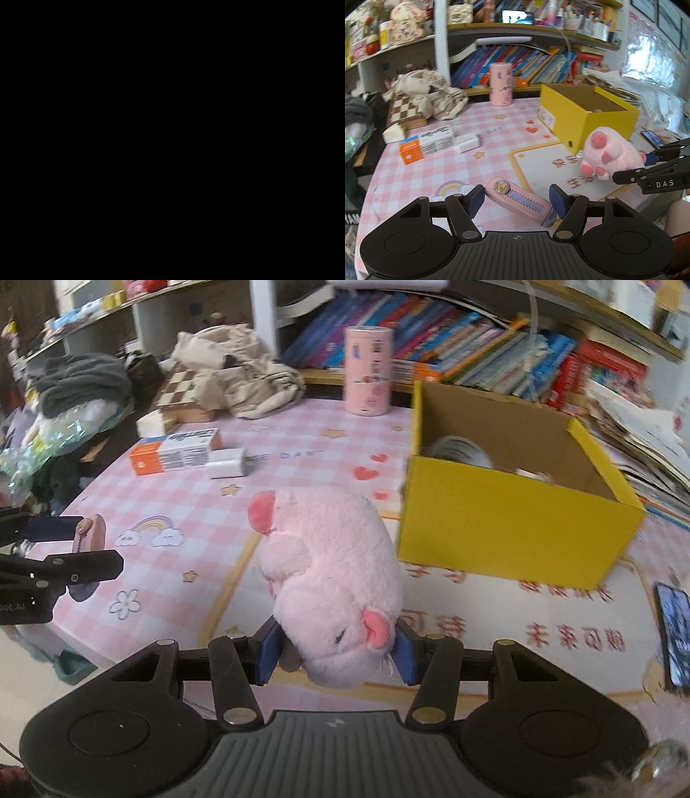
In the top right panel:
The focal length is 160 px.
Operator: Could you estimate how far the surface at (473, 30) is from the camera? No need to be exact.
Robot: Estimated at 21 inches.
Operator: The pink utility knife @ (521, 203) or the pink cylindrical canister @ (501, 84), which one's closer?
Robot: That's the pink utility knife.
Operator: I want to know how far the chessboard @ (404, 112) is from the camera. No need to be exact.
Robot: Somewhere near 17 inches.
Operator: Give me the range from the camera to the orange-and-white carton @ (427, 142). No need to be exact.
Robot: 13 inches or so.
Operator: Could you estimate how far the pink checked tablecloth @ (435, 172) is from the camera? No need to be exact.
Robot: 12 inches, roughly.
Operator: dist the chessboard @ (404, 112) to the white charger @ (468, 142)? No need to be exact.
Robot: roughly 11 inches
